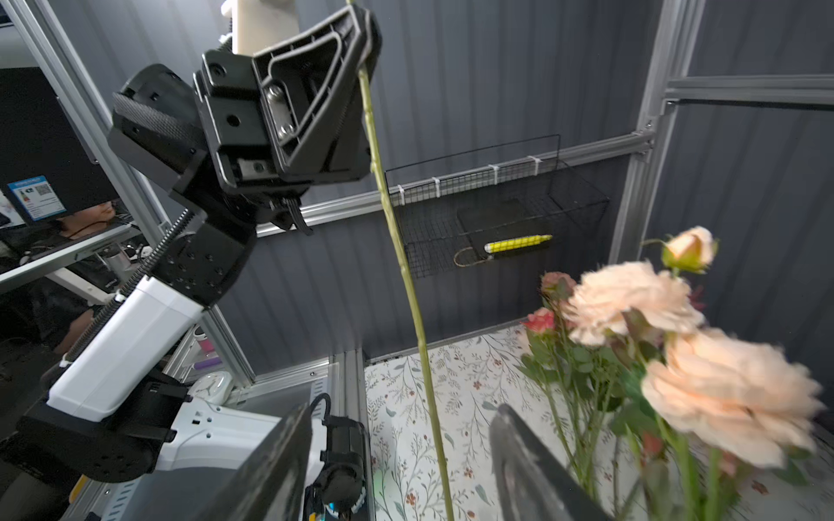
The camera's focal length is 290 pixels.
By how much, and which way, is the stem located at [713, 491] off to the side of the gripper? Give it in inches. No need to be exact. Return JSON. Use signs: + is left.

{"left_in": -7}

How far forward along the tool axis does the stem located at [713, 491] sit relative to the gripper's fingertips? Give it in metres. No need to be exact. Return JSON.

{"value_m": 0.03}

